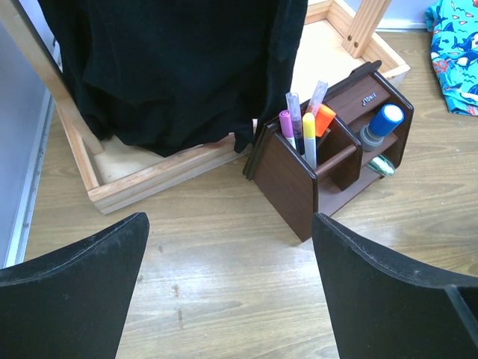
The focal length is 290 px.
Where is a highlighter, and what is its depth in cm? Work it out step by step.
Location: (284, 116)
Opposite edges: (283, 111), (289, 142)
Span in the image = √((289 - 283)² + (142 - 111)²) = 32 px
True span ≈ 3.7 cm
Depth = focal length × true span / span in the image = 290 × 3.7 / 32 = 33.5 cm
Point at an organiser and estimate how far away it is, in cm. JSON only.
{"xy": [299, 190], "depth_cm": 35.0}
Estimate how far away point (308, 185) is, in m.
0.329
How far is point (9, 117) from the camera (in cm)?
43.2
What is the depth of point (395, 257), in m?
0.088
